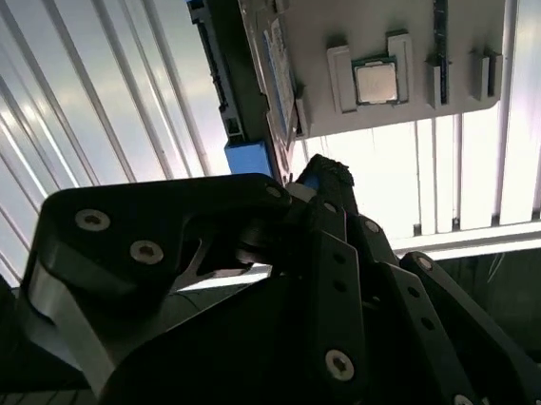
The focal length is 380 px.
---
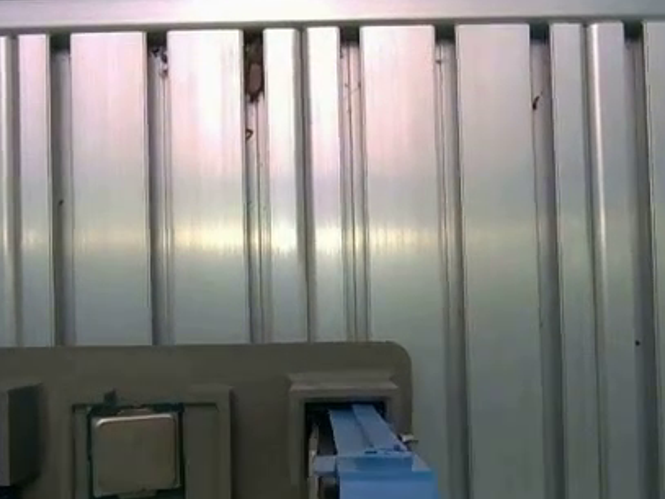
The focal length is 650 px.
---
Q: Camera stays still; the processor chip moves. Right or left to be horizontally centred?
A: right
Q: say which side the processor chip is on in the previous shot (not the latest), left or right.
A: right
